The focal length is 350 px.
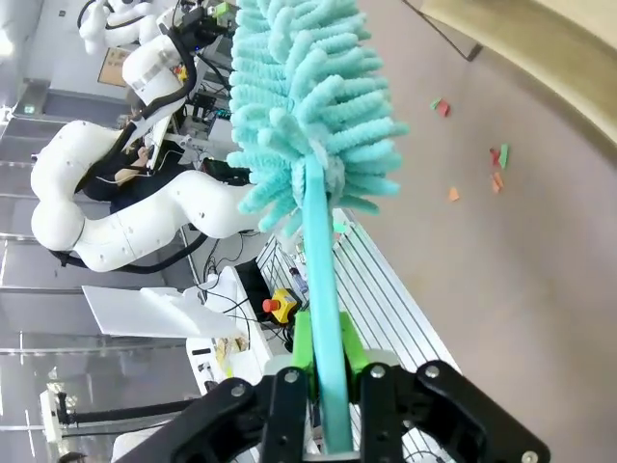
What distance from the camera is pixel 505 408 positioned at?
42.8 cm

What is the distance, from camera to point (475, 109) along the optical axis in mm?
492

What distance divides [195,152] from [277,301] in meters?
1.656

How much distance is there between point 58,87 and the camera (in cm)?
414.6

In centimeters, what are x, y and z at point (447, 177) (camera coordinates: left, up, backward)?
(-22.8, 10.1, -53.5)

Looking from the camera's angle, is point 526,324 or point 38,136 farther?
point 38,136

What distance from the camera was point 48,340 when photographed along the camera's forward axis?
2.195m

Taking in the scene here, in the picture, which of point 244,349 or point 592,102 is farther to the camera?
point 244,349

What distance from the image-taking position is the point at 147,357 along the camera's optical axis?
2673mm

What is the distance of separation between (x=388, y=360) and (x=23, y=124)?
16.954 feet

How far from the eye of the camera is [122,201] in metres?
2.439

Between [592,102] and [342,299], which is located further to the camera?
[342,299]

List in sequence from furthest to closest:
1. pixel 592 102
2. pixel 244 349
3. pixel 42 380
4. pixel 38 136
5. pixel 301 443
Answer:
pixel 38 136, pixel 42 380, pixel 244 349, pixel 592 102, pixel 301 443

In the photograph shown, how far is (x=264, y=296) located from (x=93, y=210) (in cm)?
298.5

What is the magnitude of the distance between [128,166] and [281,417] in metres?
2.483

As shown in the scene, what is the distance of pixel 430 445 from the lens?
64.6 centimetres

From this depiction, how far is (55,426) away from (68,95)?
589.5 centimetres

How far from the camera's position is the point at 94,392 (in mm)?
2209

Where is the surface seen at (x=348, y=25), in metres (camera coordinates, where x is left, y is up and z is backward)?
(-0.019, 0.103, -0.146)

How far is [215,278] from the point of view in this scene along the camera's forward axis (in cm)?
116.2

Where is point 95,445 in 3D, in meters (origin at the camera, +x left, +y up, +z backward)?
(1.576, -1.528, -1.890)

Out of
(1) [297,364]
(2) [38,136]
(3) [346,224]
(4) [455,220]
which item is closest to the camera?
(1) [297,364]

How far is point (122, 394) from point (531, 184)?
2.978 m
